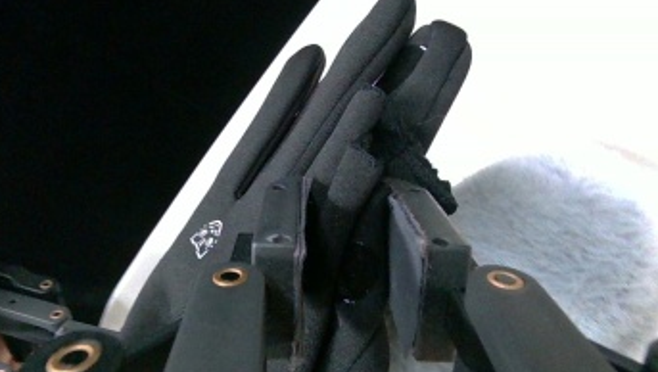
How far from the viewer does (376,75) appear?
11.7 cm

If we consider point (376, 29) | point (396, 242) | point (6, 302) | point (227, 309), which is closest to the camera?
point (227, 309)

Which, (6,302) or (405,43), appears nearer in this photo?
(405,43)

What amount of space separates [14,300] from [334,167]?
0.188 meters

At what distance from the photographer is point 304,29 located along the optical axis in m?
0.220

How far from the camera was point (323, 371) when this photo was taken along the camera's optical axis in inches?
3.58

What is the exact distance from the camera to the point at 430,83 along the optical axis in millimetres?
112

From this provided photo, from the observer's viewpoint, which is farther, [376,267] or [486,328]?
[376,267]

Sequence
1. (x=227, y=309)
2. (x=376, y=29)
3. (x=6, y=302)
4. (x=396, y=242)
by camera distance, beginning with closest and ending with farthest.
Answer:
(x=227, y=309) → (x=396, y=242) → (x=376, y=29) → (x=6, y=302)

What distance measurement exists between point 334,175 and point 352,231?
1.3 cm

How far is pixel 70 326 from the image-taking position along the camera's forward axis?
0.189 metres

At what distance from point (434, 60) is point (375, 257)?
57 mm

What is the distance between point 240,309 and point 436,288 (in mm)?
33

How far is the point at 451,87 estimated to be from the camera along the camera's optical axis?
115mm

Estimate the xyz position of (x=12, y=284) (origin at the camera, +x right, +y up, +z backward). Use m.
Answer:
(-0.156, -0.049, -0.195)

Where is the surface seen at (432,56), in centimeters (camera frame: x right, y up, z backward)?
(2.8, 3.5, -11.5)

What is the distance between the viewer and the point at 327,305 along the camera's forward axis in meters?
0.091

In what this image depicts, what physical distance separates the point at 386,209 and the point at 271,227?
28mm

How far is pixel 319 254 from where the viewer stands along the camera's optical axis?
92mm

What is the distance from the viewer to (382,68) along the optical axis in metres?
0.118

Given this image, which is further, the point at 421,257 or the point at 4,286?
the point at 4,286

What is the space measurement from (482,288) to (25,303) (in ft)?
0.697

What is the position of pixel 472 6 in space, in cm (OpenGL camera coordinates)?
(6.5, 8.1, -19.2)
